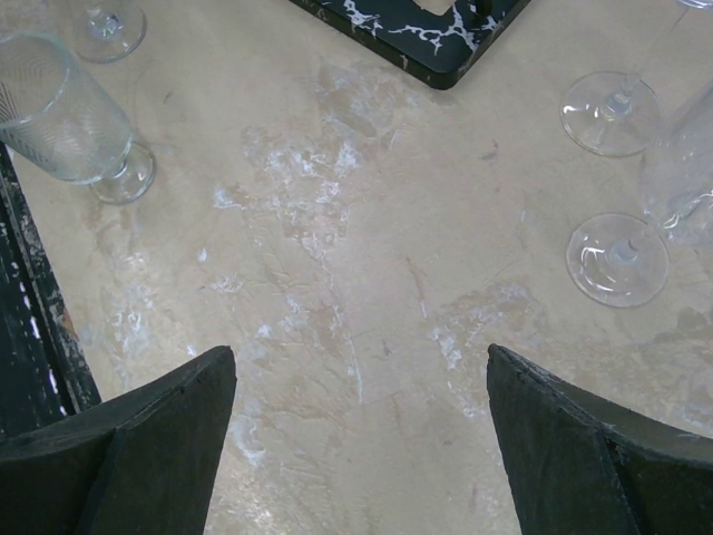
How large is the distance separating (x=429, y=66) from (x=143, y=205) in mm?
248

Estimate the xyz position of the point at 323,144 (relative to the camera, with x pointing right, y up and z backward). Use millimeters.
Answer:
(-26, 97, -382)

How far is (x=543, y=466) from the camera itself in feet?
0.324

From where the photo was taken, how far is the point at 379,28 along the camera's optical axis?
1.266 feet

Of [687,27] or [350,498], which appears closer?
[350,498]

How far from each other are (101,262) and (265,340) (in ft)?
0.479

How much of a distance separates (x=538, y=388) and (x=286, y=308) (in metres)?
0.258

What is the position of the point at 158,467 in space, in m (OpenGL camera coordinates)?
(-0.037, -0.038, -0.091)

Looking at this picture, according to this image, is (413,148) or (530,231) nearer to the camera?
(530,231)

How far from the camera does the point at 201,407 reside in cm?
11.4

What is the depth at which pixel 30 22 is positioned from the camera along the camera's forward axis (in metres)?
0.458

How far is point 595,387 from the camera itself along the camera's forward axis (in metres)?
0.307

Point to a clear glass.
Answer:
(52, 106)

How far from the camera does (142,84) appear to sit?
1.381 ft

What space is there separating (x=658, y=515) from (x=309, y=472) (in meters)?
0.278

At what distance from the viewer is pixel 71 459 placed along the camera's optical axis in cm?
6.5

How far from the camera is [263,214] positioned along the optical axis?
37.0 cm

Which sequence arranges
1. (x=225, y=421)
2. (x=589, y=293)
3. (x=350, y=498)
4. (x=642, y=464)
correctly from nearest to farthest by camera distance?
(x=642, y=464), (x=225, y=421), (x=350, y=498), (x=589, y=293)
